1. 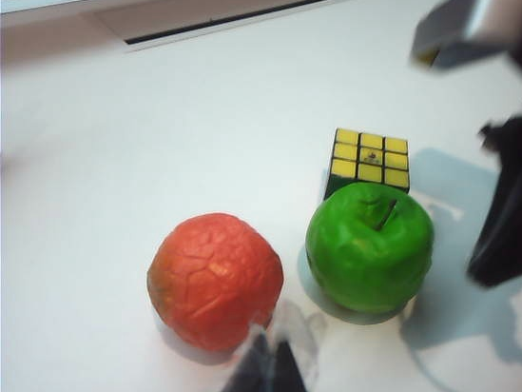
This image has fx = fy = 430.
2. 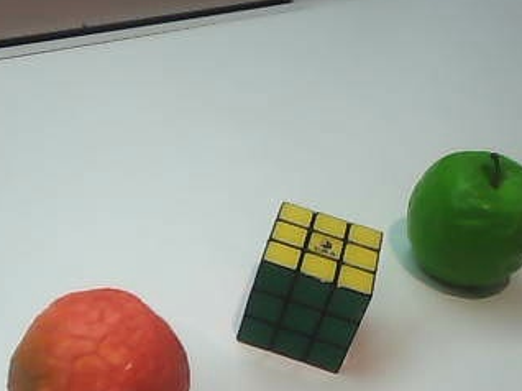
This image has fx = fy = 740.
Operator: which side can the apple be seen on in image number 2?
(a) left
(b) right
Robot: b
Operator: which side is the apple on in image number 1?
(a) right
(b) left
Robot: a
